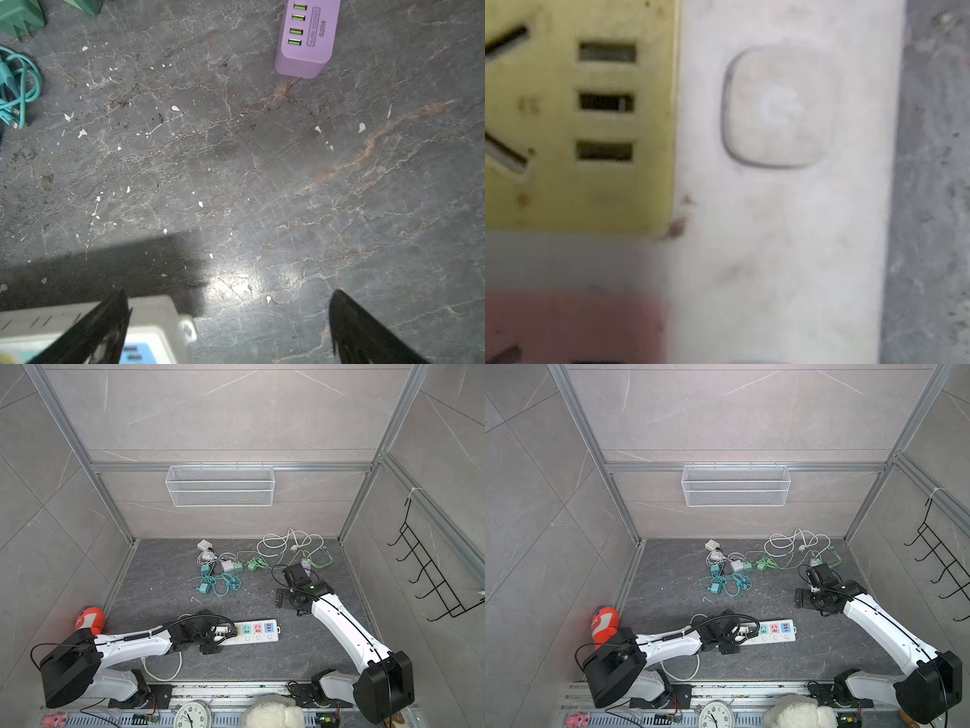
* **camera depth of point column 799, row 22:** 7 cm.
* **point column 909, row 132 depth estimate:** 12 cm.
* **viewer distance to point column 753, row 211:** 7 cm.
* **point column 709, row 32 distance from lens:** 6 cm.
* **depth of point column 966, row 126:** 12 cm.
